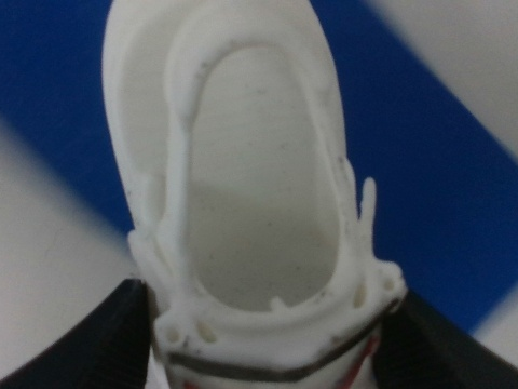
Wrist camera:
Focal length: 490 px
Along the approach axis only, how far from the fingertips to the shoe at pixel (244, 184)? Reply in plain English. For the fingertips to be even with the shoe at pixel (244, 184), the arm must advance 24 mm.
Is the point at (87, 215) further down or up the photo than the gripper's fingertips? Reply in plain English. The point at (87, 215) is further up in the photo.
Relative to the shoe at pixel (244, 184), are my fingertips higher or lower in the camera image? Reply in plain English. In the camera image, the fingertips appear lower than the shoe at pixel (244, 184).
